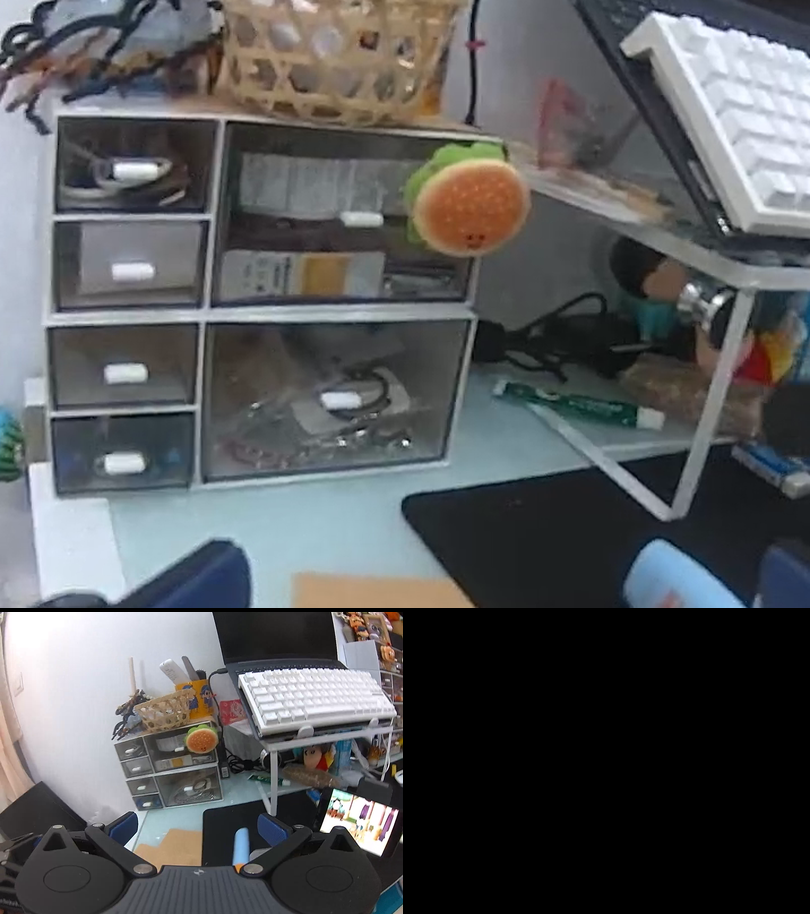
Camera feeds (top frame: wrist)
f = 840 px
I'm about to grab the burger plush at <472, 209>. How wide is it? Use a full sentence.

From the image, the width of the burger plush at <472, 209> is estimated at 6.0cm.

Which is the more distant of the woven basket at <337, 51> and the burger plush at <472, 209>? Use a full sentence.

Measured from the camera, the farther of the woven basket at <337, 51> and the burger plush at <472, 209> is the burger plush.

